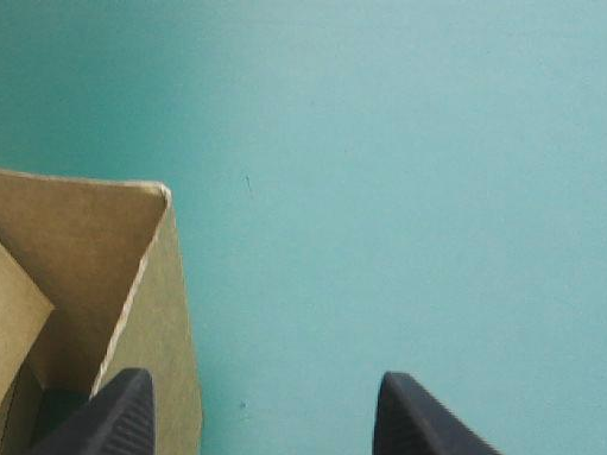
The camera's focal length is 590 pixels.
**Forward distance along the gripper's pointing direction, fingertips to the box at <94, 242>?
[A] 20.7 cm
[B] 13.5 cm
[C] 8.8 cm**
[B]

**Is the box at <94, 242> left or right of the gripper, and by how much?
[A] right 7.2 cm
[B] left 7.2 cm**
[B]

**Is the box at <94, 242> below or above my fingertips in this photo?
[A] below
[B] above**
[B]

